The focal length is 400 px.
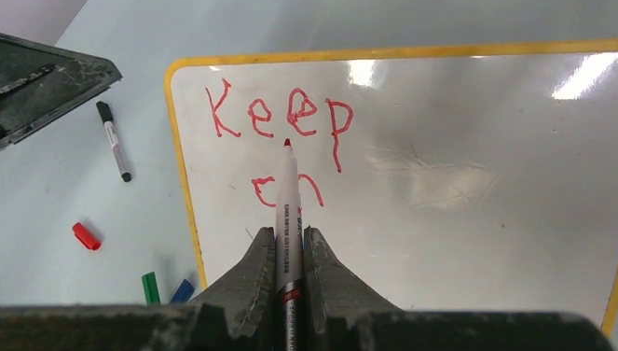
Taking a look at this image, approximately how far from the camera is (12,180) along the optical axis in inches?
20.36

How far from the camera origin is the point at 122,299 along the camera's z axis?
39.7 centimetres

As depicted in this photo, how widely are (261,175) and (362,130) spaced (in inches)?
3.17

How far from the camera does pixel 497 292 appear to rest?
263 mm

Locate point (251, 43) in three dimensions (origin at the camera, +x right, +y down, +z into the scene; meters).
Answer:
(-0.076, -0.171, 0.525)

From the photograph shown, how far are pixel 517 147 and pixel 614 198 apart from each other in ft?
0.19

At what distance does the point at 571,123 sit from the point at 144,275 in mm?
358

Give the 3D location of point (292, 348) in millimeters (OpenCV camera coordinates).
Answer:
(-4, 43, 98)

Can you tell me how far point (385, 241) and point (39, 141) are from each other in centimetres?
51.0

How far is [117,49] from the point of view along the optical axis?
23.15 inches

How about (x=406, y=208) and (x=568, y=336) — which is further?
(x=406, y=208)

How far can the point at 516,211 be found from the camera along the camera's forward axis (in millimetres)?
243

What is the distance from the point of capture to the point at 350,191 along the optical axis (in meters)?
0.27

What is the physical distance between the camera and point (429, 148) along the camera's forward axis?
24.7 centimetres

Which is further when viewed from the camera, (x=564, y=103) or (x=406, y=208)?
(x=406, y=208)

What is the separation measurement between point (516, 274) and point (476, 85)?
0.12 metres

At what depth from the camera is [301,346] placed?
99 mm

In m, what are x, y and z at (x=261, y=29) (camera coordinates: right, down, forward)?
(-0.063, -0.192, 0.533)

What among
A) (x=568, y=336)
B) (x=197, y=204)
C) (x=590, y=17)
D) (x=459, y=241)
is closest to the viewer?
(x=568, y=336)

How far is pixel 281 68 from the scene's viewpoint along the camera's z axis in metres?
0.26

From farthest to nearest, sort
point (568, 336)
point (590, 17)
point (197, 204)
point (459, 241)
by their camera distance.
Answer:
point (590, 17)
point (197, 204)
point (459, 241)
point (568, 336)

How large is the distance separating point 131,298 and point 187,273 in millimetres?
64

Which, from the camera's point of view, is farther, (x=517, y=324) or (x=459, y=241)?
(x=459, y=241)
